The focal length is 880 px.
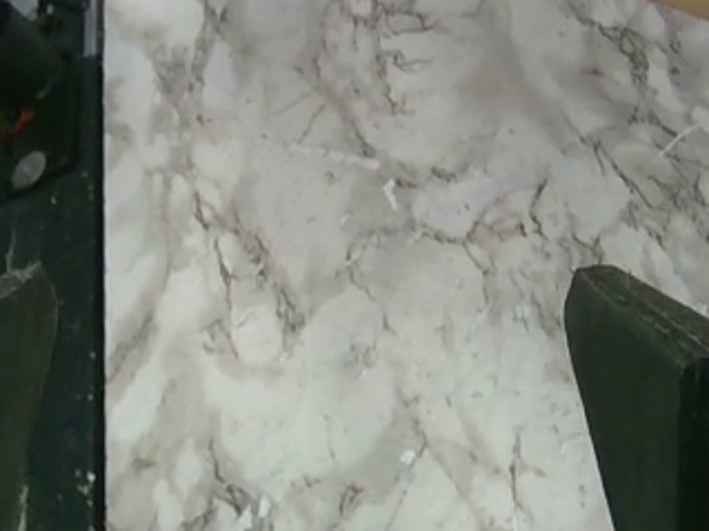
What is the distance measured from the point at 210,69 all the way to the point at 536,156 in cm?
24.2

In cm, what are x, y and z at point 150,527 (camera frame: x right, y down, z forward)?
(-9.1, 11.6, 40.1)

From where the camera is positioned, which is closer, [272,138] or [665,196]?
[665,196]

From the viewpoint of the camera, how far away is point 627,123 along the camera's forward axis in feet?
1.233

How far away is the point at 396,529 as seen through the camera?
34.4 cm

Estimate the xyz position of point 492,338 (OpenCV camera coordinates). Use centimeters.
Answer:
(5.6, 2.9, 36.1)

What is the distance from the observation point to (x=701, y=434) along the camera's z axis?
101 mm

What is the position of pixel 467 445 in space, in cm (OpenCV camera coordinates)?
(4.4, 6.8, 34.5)

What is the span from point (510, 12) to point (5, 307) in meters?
0.366

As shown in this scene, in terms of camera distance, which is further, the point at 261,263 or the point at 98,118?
the point at 98,118

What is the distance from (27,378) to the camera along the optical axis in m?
0.139

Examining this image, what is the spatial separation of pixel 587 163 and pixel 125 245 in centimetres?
26.6

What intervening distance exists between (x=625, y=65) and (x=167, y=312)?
10.16 inches

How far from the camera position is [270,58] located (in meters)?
0.520

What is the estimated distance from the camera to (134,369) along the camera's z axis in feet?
1.483

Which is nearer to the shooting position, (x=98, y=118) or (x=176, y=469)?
(x=176, y=469)

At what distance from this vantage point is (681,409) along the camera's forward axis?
10.6 centimetres

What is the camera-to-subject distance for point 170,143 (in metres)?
0.529

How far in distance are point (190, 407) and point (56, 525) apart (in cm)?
8.6

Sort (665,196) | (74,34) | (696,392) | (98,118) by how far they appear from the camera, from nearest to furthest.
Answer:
(696,392)
(665,196)
(98,118)
(74,34)

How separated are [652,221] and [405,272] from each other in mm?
109

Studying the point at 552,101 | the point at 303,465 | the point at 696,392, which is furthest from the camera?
the point at 552,101

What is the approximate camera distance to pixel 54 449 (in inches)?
17.86
